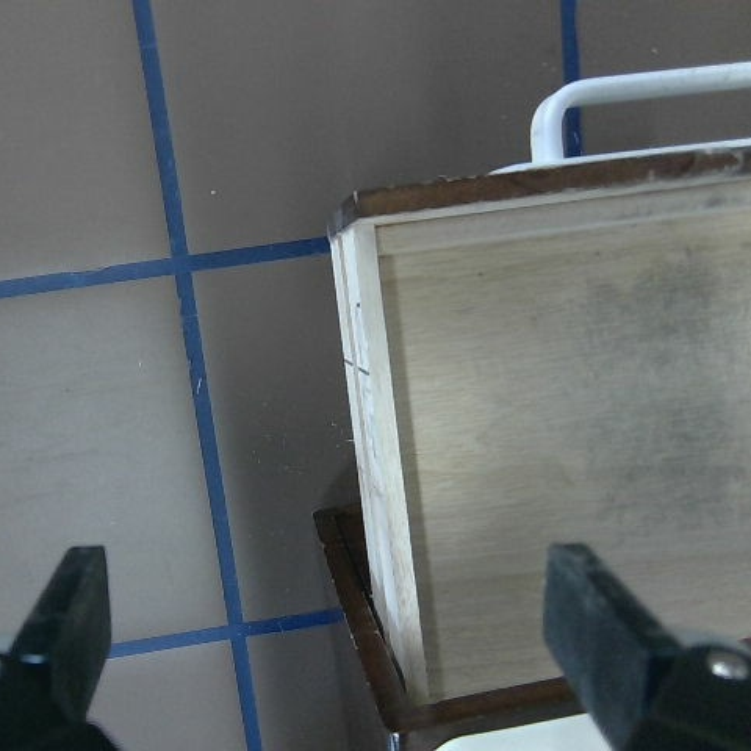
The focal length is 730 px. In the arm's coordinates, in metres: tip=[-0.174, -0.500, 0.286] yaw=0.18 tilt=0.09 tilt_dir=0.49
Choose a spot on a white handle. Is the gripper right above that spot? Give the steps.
White handle: pixel (733, 77)
Where the gripper would land: (263, 352)
Error right in the picture: about 0.182 m
Error up in the picture: about 0.127 m
Picture right, in the arm's axes = (cos(yaw), sin(yaw)) = (cos(0.18), sin(0.18)) = (0.984, 0.179)
Picture up, in the arm's axes = (-sin(yaw), cos(yaw)) = (-0.179, 0.984)
Move = error right * picture right + error up * picture up = 0.182 * (0.984, 0.179) + 0.127 * (-0.179, 0.984) = (0.156, 0.158) m
Target = tip + move = (-0.174, -0.500) + (0.156, 0.158) = (-0.018, -0.342) m
Length of the move = sqrt(0.156^2 + 0.158^2) = 0.222 m
Lined up (within 0.02 m)? 0.222 >= 0.02, so no
